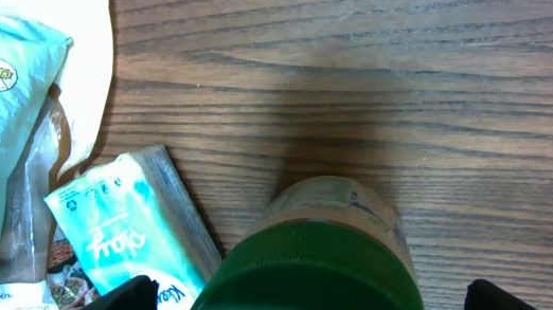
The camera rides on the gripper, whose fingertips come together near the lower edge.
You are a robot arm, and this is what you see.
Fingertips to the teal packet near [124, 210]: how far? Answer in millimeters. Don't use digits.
ninety-eight millimetres

